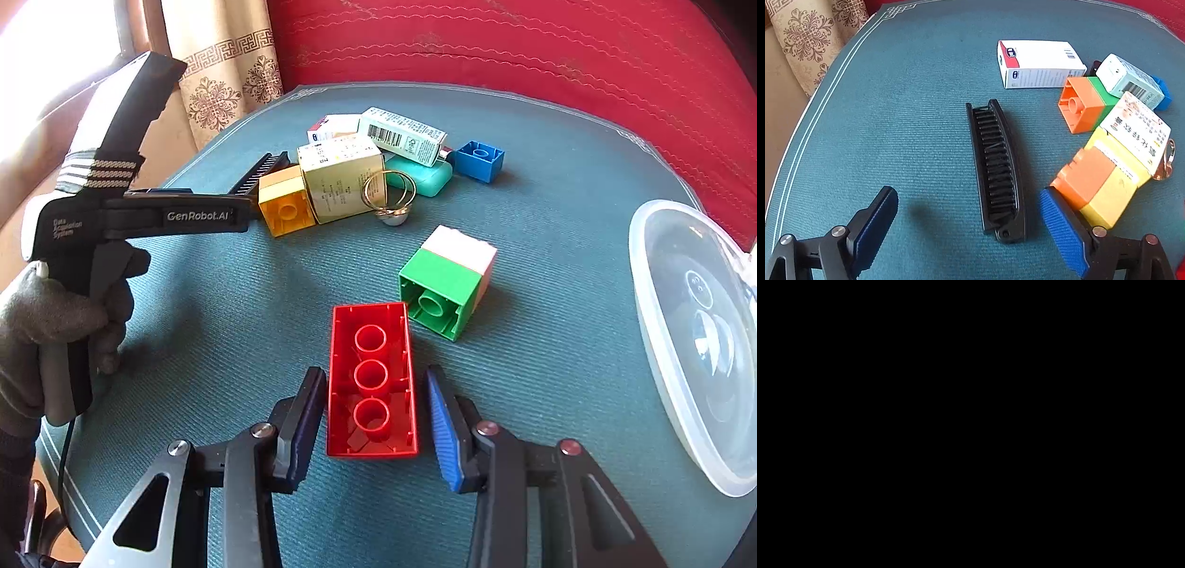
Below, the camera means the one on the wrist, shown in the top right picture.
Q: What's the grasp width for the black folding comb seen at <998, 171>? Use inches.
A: Best guess: 1 in.
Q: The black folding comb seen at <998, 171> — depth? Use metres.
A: Depth: 0.12 m.
